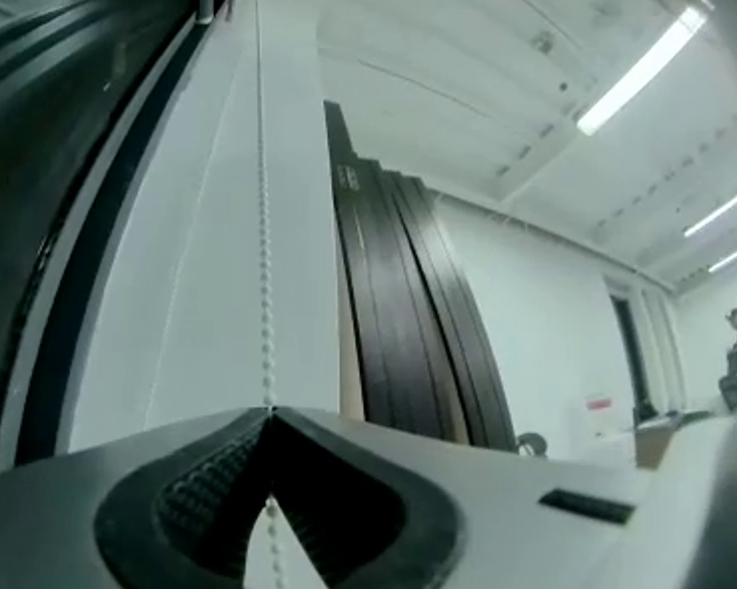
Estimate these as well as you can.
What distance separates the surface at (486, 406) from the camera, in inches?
26 in
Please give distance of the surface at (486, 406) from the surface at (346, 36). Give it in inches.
65 in
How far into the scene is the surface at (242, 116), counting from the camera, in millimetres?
378 mm
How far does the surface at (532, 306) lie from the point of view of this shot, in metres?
2.57 m
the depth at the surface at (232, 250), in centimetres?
30 cm
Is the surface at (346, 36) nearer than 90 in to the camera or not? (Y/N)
Y
